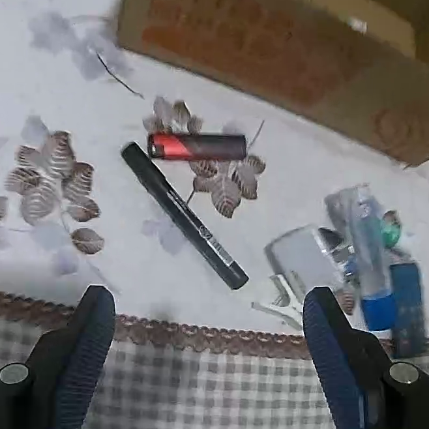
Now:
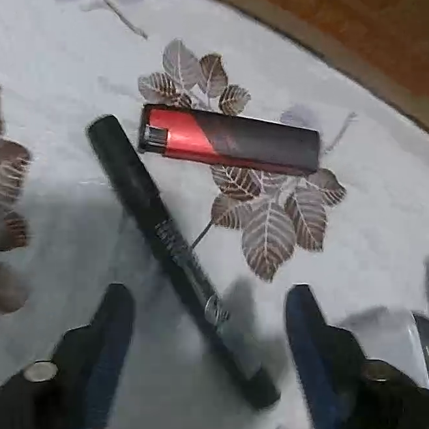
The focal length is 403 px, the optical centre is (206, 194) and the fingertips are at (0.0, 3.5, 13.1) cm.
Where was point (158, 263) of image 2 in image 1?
[169, 216]
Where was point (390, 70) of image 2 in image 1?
[282, 92]
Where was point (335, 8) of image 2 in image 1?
[244, 63]
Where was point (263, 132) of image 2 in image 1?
[213, 140]
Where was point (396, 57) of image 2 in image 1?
[283, 84]
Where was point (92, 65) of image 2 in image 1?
[115, 116]
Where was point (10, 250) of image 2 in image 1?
[89, 220]
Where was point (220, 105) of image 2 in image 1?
[187, 128]
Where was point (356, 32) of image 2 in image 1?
[258, 75]
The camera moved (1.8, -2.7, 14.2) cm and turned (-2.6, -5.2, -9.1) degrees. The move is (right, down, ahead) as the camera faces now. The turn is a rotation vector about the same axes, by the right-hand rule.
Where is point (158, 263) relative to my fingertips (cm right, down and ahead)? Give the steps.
In image 1: (169, 216)
Lens distortion: small
Without the rotation = (169, 216) rotated by (2.6, 5.2, 9.1) degrees = (204, 194)
Shift in y = 194 - 263 = -69 px
Pixels from centre = 194 - 194 = 0 px
Depth = (focal length * move down - pixels from centre * move ahead) / shift = (403 * (-2.7) - 0 * 14.2) / (-69) = (-1088.1 - 0) / (-69) = -1088.1 / (-69) = 15.8 cm
Right of the camera = (x - centre x) * depth / focal length = (158 - 206) * 15.8 / 403 = -1.9 cm
Down from the camera = (y - centre y) * depth / focal length = (263 - 194) * 15.8 / 403 = 2.7 cm
From the fingertips = (right, down, depth) - fingertips = (-1.9, 2.7, 15.8) - (0.0, 3.5, 13.1) = (-1.9, -0.8, 2.7) cm
Is that point where the fingertips would close? no
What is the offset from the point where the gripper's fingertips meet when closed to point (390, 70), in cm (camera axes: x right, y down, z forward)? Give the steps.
In image 1: (282, 92)
Lens distortion: too large to triangulate
Depth by eye ~ 17.6 cm
Right of the camera ~ 9.0 cm
Down from the camera ~ -6.1 cm
From the fingertips = (right, down, depth) - fingertips = (9.0, -6.1, 17.6) - (0.0, 3.5, 13.1) = (9.0, -9.6, 4.5) cm
Is that point where the fingertips would close? no
